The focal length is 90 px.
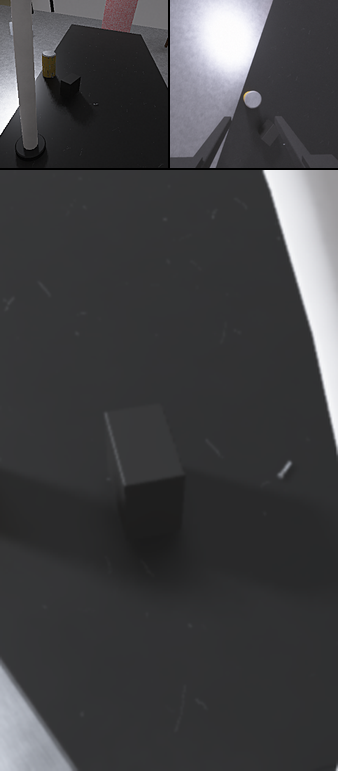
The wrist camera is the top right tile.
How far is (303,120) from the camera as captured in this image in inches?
19.03

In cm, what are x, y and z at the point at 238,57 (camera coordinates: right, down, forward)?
(-19.8, -35.5, 120.4)

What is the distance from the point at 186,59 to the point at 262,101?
1139 mm

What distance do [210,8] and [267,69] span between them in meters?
1.328

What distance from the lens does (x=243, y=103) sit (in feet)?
1.454

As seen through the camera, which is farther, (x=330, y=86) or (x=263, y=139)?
(x=330, y=86)

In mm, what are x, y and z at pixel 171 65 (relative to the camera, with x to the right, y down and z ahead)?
(-962, -215, 1073)

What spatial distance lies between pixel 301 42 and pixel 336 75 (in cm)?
29.9

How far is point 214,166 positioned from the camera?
1028 mm

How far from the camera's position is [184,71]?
1.086m

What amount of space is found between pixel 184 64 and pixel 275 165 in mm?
1320

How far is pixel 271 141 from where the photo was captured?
1.206 ft

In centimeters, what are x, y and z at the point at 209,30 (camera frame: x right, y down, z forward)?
(-56.4, -67.9, 118.1)

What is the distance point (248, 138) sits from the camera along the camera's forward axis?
430 millimetres

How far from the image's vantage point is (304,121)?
1.588 feet

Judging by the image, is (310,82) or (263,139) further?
(310,82)

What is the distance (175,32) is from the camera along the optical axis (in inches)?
43.96

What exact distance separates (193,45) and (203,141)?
3.838 ft

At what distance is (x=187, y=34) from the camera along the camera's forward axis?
1.135 metres

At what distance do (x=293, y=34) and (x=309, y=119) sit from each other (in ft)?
1.638
